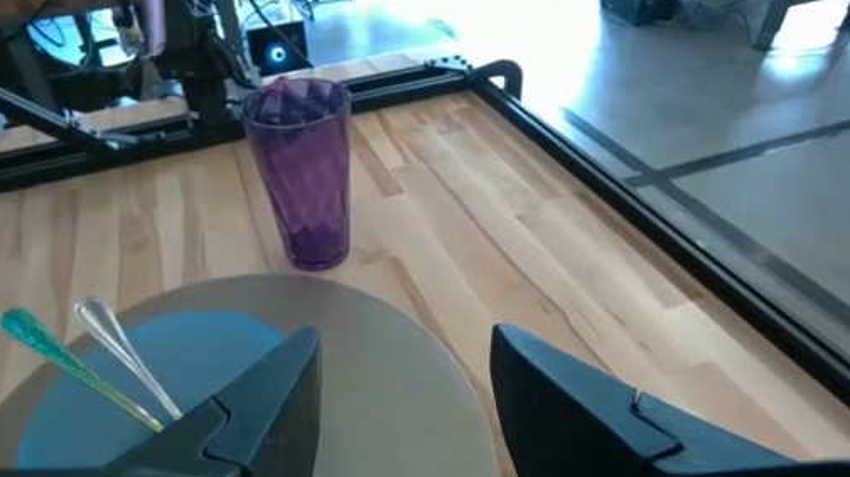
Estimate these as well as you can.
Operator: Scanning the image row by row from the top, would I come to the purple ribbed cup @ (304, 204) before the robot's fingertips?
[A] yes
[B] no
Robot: A
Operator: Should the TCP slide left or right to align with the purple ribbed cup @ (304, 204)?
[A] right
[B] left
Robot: B
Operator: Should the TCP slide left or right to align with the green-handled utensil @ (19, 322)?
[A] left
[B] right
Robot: A
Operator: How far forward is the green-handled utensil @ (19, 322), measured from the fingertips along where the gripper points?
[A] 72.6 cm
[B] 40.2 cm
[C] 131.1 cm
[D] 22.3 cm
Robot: D
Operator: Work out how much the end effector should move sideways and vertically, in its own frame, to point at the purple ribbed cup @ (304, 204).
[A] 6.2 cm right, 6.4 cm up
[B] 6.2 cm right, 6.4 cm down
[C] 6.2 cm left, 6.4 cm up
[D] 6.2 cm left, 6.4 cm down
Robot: D
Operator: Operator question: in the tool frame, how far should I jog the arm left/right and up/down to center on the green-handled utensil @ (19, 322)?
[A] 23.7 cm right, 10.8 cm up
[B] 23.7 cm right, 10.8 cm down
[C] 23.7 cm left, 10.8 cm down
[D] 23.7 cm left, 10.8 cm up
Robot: C
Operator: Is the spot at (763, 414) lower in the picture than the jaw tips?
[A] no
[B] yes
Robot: B
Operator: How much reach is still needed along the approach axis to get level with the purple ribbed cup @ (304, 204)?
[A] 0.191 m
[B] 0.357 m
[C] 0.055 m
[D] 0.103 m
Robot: B
